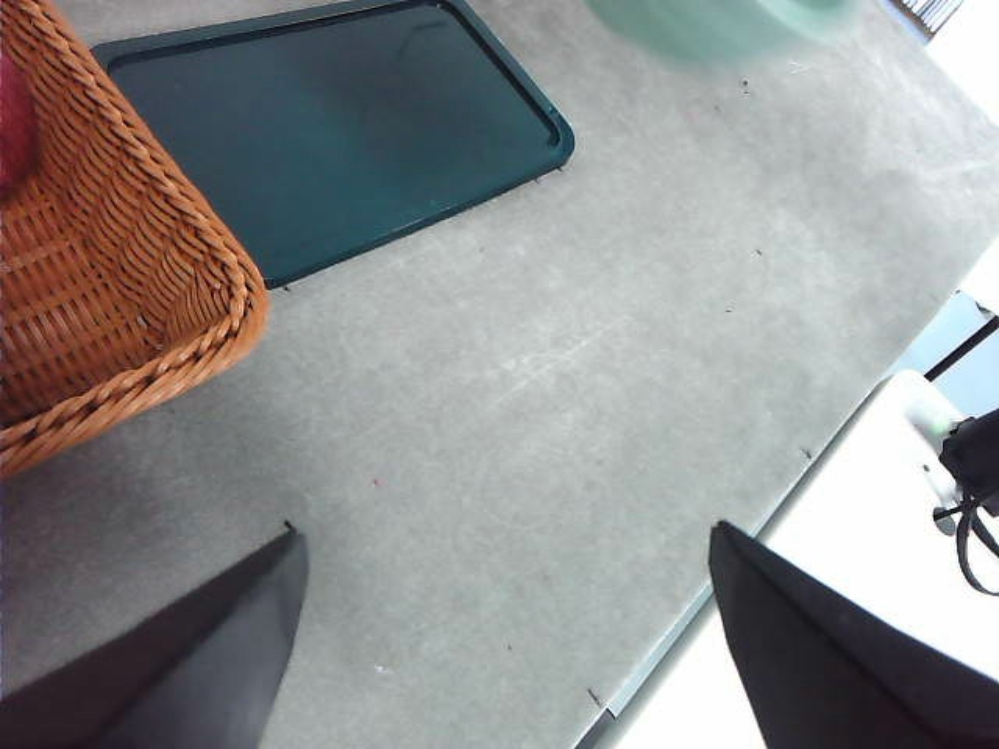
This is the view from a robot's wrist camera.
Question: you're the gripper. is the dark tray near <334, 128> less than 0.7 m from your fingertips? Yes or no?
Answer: Yes.

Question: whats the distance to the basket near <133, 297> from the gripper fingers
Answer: 0.260 m.

